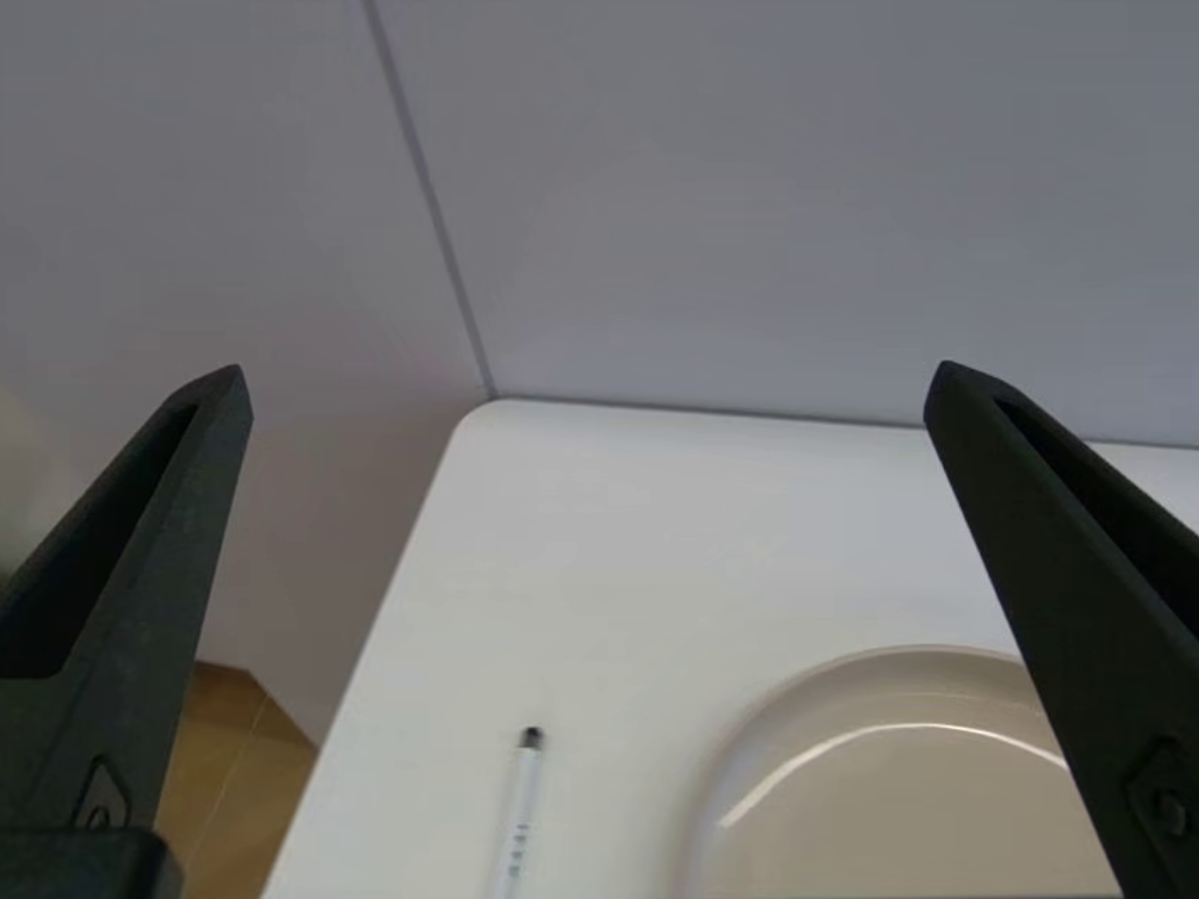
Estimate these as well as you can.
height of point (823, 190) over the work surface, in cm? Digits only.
15.3
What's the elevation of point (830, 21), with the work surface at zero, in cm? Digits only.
22.7
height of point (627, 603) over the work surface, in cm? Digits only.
0.0
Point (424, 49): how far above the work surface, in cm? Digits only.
22.5
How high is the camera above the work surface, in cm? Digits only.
38.4
